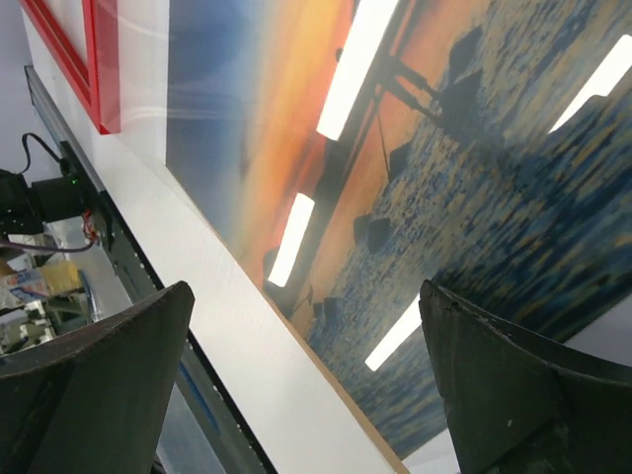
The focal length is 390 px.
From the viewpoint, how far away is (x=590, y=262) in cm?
11.4

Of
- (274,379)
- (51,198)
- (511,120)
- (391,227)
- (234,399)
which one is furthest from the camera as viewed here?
(51,198)

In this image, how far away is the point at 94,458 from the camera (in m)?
0.083

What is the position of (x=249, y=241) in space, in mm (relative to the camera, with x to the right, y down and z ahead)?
(-45, 1, 260)

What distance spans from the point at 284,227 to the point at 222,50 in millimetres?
105

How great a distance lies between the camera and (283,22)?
17.4 cm

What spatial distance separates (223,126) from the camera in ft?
0.786

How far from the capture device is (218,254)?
30.4cm

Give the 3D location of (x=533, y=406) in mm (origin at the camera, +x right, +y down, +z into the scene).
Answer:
(43, 33, 75)

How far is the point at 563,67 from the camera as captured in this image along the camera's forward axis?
4.10 inches

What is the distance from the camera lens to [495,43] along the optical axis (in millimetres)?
114

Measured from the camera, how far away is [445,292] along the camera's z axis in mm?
131

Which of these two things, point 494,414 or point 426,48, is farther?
point 426,48

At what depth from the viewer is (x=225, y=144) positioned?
244 millimetres

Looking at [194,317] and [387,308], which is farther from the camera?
[194,317]

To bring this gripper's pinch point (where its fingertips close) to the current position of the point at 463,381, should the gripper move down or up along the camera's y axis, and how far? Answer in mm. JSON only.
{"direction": "down", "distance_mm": 20}

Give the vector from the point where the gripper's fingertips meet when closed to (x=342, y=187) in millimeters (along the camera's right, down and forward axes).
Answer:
(16, -45, 31)

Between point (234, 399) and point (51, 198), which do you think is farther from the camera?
point (51, 198)

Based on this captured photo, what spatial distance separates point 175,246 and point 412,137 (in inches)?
11.37

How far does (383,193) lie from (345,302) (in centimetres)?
6.9

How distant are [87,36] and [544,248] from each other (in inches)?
14.81

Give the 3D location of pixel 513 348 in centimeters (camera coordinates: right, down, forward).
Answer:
(4.4, 2.4, 8.6)

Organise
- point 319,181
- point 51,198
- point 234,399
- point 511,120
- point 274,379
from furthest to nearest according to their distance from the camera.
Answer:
point 51,198, point 234,399, point 274,379, point 319,181, point 511,120

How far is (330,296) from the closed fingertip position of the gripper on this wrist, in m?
0.066

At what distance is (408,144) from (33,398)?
0.133 metres

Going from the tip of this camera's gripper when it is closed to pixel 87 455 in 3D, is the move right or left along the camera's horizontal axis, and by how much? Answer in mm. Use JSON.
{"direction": "left", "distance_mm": 45}

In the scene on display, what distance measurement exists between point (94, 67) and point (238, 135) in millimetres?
207
